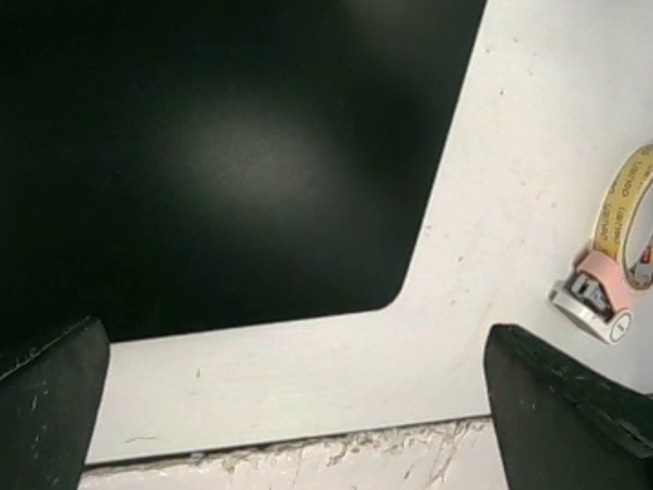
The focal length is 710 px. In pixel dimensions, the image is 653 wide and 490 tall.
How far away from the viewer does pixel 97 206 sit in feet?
0.80

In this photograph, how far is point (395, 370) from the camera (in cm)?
38.3

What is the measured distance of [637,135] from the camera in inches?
16.71

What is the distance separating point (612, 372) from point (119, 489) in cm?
38.8

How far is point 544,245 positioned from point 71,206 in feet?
0.91

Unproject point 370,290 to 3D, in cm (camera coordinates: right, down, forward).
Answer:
(2.1, 2.2, 34.2)

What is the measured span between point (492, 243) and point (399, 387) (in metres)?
0.09

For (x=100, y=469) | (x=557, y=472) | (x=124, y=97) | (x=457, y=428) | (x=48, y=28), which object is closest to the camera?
(x=557, y=472)

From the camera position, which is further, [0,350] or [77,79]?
[0,350]

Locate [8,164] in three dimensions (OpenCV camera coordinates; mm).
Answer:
(-99, -25, 219)

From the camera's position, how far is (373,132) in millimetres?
302

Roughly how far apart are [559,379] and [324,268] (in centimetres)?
21.5

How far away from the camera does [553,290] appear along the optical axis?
1.447ft

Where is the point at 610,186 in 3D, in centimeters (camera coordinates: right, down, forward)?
(17.2, -3.5, 43.0)

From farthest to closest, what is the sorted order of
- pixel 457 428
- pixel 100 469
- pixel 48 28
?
pixel 457 428
pixel 100 469
pixel 48 28

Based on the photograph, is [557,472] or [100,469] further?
[100,469]

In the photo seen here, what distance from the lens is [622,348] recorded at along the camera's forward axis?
535 millimetres

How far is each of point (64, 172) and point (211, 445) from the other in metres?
0.15

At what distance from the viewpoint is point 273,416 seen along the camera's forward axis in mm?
343

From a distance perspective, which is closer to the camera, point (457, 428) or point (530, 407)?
point (530, 407)

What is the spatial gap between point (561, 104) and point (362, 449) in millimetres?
214

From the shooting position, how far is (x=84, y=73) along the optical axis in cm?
22.2

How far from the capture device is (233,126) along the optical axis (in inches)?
10.30
